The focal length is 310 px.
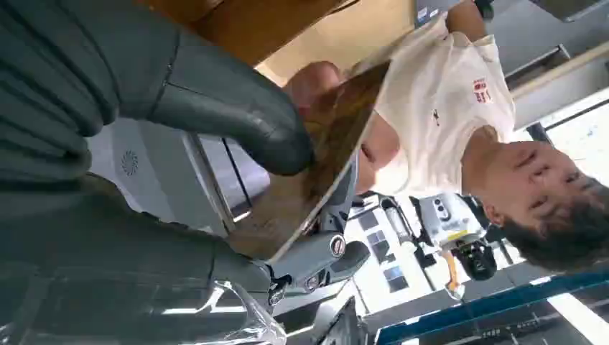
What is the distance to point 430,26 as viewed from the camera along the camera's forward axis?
63.0 centimetres

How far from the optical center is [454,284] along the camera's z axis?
178.9 cm

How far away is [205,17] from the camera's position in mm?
258

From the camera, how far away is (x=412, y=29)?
64.0 centimetres

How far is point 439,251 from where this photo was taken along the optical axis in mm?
1811
